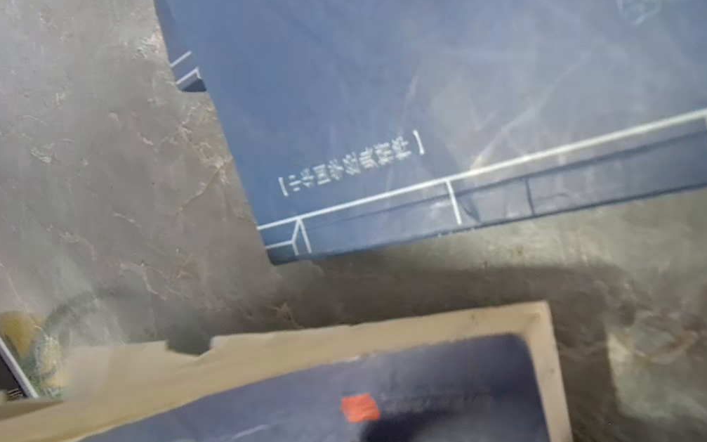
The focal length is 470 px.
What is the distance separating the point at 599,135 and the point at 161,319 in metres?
0.20

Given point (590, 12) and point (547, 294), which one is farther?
point (547, 294)

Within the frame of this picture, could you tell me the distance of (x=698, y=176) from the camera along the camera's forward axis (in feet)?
0.20

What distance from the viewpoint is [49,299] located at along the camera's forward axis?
13.30 inches

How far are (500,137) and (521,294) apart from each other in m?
0.03

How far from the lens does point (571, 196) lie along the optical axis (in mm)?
76

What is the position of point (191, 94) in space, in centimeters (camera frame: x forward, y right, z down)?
(18.8, -5.5, -4.3)

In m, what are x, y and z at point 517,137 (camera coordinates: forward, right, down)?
(0.080, 0.029, -0.014)

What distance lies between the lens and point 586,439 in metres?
0.09

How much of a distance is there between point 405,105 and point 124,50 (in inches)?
6.69

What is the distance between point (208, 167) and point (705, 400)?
16.5cm

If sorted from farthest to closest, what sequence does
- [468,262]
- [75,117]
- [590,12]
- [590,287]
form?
[75,117] → [468,262] → [590,287] → [590,12]

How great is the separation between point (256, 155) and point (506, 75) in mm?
75

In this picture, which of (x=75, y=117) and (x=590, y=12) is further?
(x=75, y=117)

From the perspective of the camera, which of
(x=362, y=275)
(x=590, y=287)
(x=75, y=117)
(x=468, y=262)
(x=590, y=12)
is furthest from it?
(x=75, y=117)

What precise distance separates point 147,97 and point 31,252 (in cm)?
18.8

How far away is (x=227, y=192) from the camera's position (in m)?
0.18

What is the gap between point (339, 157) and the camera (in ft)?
0.37

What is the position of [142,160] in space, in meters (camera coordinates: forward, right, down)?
(0.223, -0.083, -0.024)

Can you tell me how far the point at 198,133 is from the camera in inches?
7.38

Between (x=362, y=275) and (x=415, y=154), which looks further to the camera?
(x=362, y=275)

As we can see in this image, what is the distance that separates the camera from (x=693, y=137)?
60 mm

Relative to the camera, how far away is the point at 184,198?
20.0 centimetres
